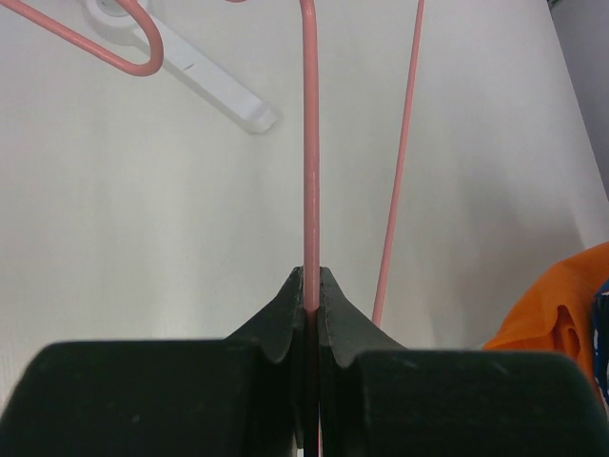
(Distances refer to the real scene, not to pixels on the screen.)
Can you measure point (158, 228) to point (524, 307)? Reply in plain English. Around 12.7 in.
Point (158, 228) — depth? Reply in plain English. 13.6 in, roughly.
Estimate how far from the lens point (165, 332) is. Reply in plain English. That's 12.9 in.
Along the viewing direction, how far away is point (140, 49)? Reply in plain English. About 14.7 in.
